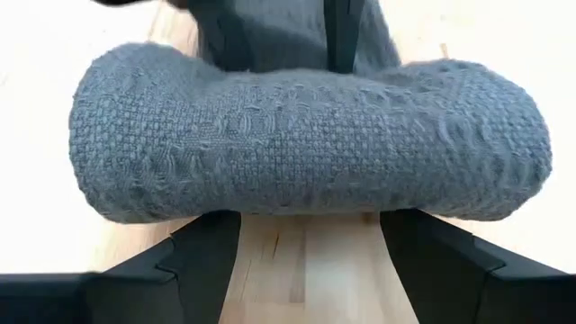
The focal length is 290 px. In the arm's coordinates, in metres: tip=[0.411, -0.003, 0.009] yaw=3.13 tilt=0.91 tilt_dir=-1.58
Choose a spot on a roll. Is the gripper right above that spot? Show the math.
Roll: at (306, 135)
Going straight down, the gripper lands at: (316, 212)
Gap right in the picture ≈ -0.007 m
Gap up in the picture ≈ -0.001 m
Picture right, in the arm's axes = (cos(yaw), sin(yaw)) = (cos(3.13), sin(3.13)) = (-1.000, 0.012)
Picture up, in the arm's axes = (-sin(yaw), cos(yaw)) = (-0.012, -1.000)
Move = gap right · picture right + gap up · picture up = -0.007 · (-1.000, 0.012) + (-0.001) · (-0.012, -1.000) = (0.007, 0.001) m
Target = tip + move = (0.411, -0.003) + (0.007, 0.001) = (0.418, -0.002) m
Length of the move = √(0.007² + 0.001²) = 0.007 m
Lined up (within 0.02 m)? 0.007 < 0.02, so yes
